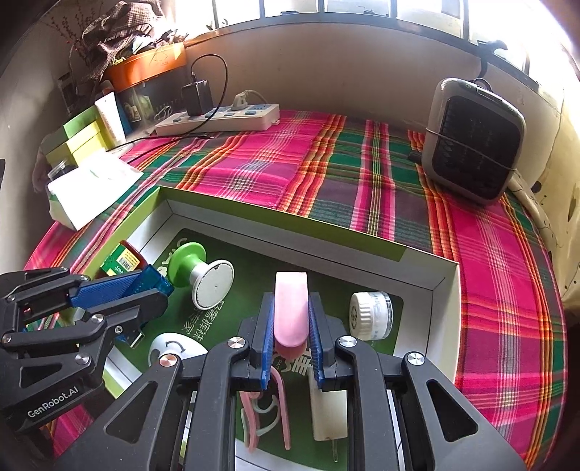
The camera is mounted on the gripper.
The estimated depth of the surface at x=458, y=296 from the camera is 9.4 cm.
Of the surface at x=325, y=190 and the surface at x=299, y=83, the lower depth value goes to the surface at x=325, y=190.
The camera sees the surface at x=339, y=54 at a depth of 30.4 cm.
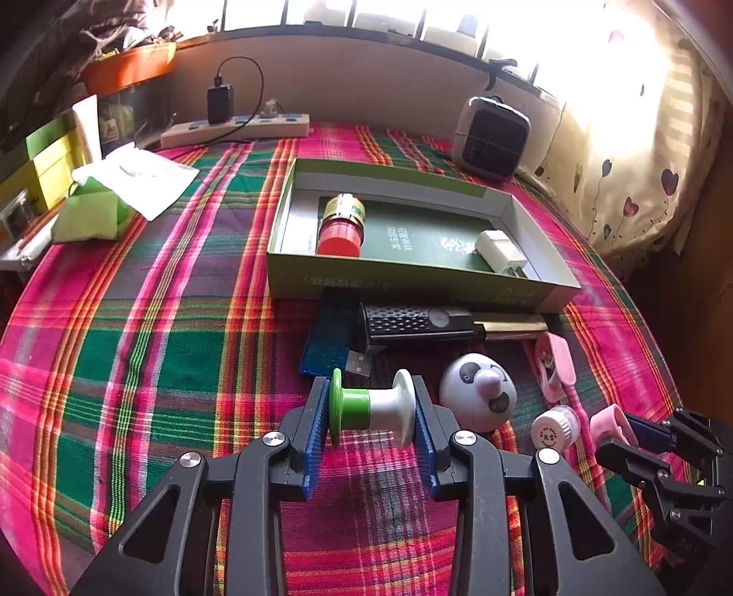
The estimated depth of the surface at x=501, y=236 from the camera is 23.0 cm.
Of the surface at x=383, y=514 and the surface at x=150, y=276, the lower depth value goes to the surface at x=383, y=514.
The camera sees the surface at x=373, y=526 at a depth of 9.9 cm.
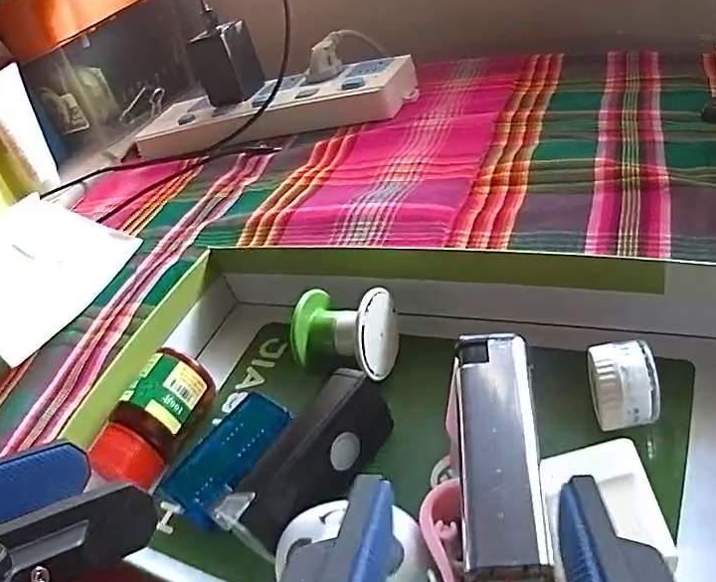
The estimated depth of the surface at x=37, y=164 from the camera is 59.3 cm.
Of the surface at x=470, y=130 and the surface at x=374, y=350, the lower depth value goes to the surface at x=374, y=350.
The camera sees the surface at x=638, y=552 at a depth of 8.5 cm.
